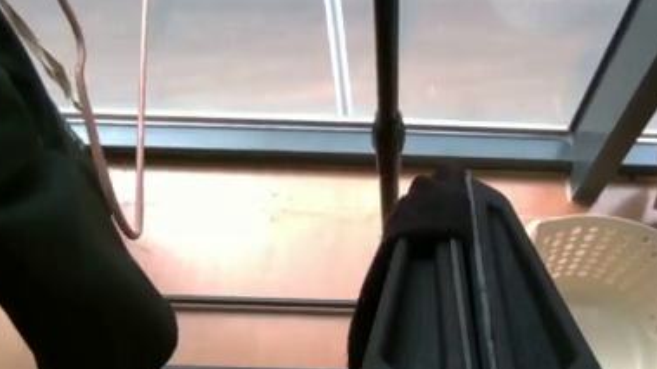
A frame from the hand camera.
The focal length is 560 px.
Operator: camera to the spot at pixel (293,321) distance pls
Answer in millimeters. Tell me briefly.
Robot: It's 1184 mm away.
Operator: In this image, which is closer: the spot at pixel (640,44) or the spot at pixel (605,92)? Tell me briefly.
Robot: That would be the spot at pixel (640,44).
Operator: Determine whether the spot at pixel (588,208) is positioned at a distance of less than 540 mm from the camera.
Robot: no
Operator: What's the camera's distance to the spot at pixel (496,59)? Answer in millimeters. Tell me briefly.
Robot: Approximately 1136 mm.
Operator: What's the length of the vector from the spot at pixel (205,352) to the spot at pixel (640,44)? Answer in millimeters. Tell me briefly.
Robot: That's roughly 1024 mm.
